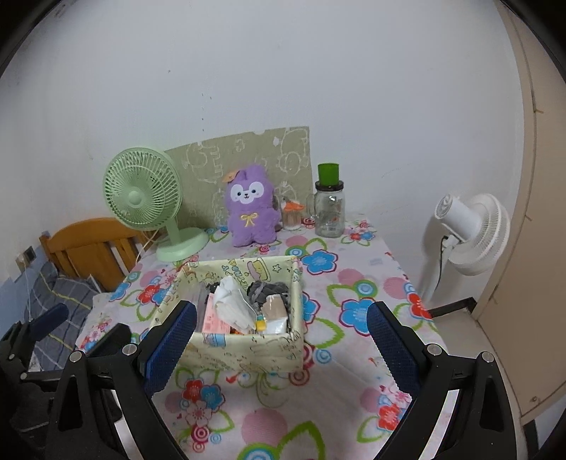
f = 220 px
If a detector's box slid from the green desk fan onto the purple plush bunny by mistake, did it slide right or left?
right
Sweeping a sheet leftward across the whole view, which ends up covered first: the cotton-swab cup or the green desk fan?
the cotton-swab cup
